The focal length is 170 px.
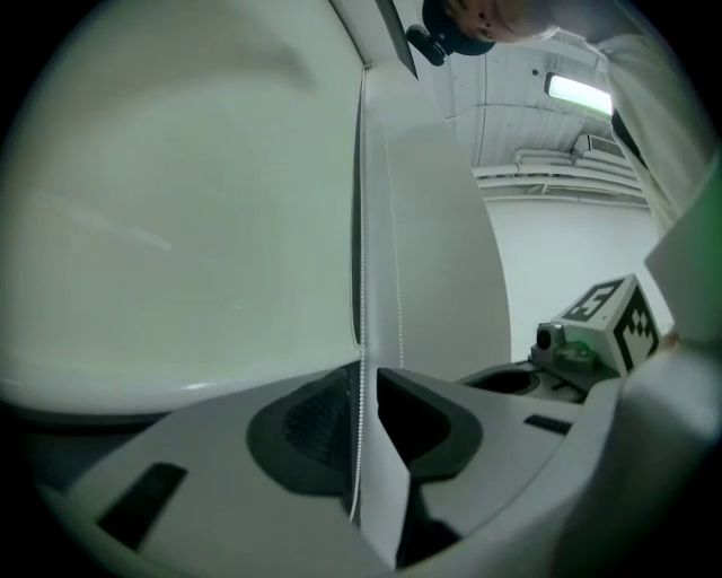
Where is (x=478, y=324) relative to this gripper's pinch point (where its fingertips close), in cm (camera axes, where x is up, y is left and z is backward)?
(0.1, -15.8, -10.2)

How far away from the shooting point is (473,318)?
21.7 centimetres

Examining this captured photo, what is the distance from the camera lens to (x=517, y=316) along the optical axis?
1.33 m

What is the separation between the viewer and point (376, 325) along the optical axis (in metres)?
0.27

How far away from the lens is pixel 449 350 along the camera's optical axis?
0.22m

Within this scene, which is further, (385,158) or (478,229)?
(385,158)

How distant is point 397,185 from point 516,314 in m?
1.85

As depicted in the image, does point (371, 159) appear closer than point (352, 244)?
No

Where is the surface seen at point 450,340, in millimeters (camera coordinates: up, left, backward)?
(-76, -127, -223)

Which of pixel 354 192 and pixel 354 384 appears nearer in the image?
pixel 354 384

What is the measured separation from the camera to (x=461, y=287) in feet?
0.76

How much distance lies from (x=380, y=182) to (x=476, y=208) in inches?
7.75

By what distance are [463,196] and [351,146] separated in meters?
0.27

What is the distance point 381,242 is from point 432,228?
0.296ft

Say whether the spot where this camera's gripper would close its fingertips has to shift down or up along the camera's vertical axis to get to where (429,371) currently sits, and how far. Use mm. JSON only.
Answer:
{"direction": "down", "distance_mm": 71}

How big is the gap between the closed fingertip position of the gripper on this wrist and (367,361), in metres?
0.17

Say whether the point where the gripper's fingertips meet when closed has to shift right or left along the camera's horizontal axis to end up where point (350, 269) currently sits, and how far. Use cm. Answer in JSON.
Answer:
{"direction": "left", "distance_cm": 2.7}

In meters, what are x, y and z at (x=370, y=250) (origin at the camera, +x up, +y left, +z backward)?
(0.068, -0.015, -0.301)

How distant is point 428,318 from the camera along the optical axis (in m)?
0.24

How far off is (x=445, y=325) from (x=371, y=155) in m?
0.41

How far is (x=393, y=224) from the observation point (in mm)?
294

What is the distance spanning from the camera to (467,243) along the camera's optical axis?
0.24m

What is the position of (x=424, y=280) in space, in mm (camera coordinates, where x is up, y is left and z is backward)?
(11, -97, -255)

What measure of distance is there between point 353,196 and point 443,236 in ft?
0.59

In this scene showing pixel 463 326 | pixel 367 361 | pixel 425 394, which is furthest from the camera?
pixel 367 361

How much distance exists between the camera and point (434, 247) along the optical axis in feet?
0.84

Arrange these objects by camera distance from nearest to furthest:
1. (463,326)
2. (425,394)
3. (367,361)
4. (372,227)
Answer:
(425,394) → (463,326) → (367,361) → (372,227)
